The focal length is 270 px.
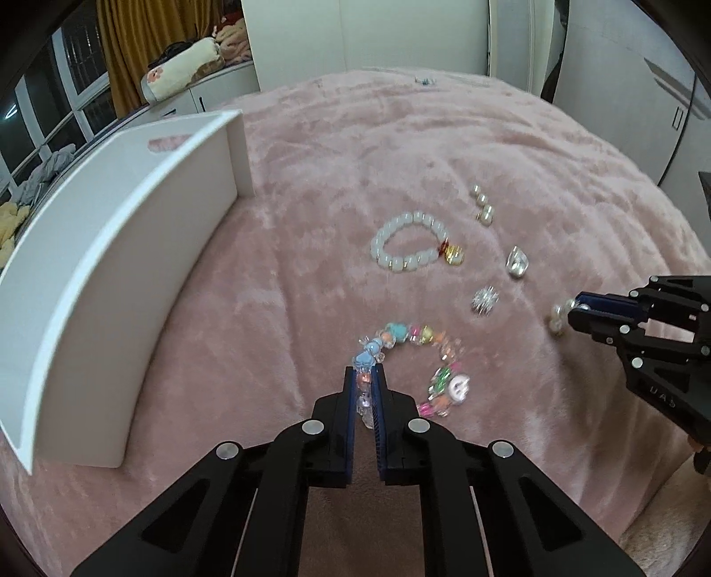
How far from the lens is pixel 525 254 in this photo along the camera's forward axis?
20.7 cm

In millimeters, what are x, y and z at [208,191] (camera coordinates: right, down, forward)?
(-127, -97, 190)

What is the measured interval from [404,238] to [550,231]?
158mm

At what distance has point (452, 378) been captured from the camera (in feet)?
0.52

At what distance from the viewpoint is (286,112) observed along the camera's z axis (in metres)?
0.37

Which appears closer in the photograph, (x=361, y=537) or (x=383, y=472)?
(x=383, y=472)

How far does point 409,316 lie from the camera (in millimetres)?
180

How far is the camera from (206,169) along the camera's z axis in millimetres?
175

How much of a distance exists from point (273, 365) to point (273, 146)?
0.971 feet

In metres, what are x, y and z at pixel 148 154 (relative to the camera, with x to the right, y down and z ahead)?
(-0.238, -0.172, 0.203)

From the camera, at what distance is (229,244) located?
0.707 ft

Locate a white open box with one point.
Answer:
[111,275]

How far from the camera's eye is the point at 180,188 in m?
0.15

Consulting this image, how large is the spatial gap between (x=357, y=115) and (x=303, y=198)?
0.23 m

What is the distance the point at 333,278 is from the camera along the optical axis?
0.643 feet

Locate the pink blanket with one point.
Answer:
(333, 178)

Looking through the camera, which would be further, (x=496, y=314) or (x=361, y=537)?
(x=496, y=314)

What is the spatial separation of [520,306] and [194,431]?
0.24 m

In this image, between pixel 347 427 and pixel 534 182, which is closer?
pixel 347 427

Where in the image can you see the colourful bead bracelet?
[449,382]
